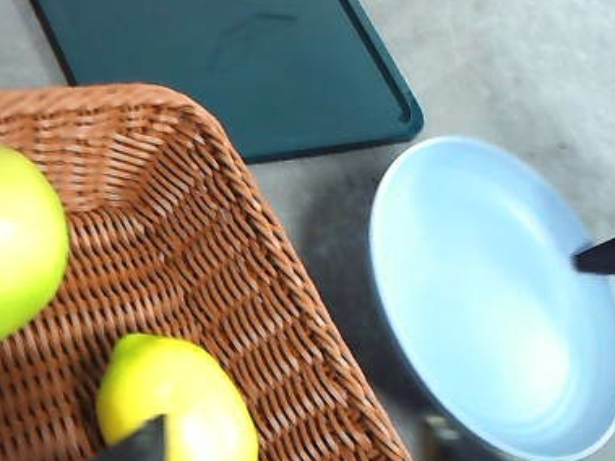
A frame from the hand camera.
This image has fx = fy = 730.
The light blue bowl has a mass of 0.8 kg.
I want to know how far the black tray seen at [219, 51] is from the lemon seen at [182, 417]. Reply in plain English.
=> My estimate is 29.1 centimetres.
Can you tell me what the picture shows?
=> It shows a brown woven basket holding two pieces of fruit, next to a light blue bowl and a dark green board on a grey surface.
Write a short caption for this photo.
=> Yellow and green fruit rests in a woven basket beside a pale blue dish.
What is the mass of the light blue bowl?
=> 0.8 kg
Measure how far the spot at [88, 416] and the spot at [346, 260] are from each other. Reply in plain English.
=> Just about 19.9 centimetres.
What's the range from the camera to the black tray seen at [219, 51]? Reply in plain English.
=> The depth is 49.9 centimetres.
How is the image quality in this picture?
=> A little soft, with bright highlights
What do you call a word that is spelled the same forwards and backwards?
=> It is called a palindrome.
